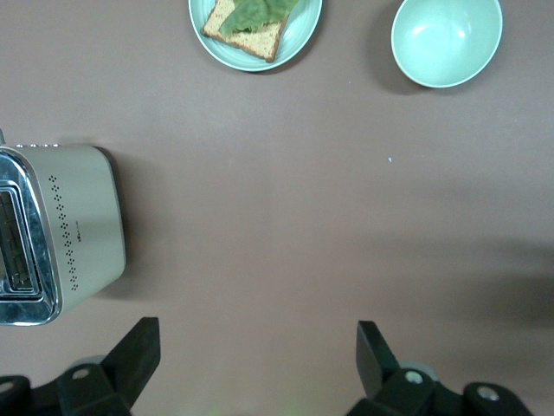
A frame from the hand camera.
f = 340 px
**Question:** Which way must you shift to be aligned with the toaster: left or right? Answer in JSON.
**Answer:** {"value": "left"}

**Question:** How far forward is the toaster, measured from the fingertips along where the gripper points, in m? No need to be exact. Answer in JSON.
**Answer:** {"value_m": 0.30}

